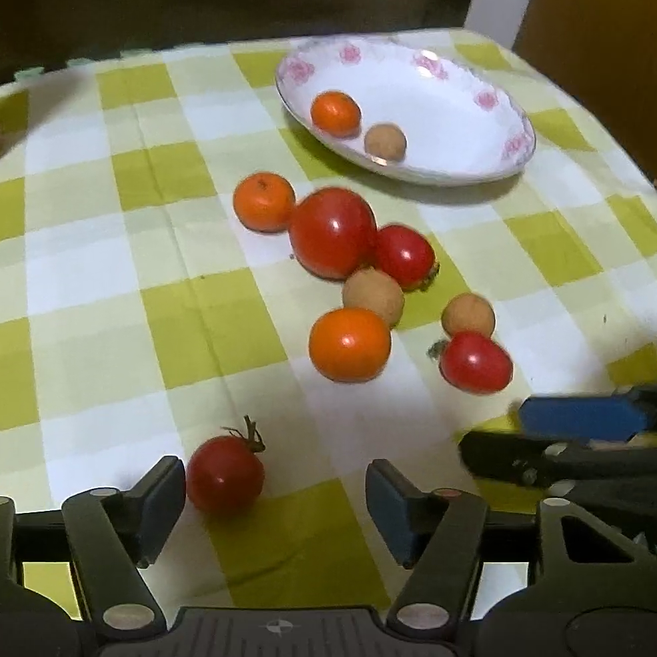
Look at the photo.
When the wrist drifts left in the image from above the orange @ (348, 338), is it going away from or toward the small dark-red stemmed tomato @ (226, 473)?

Toward.

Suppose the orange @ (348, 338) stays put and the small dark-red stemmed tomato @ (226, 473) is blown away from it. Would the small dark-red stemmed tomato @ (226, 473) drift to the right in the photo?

No.

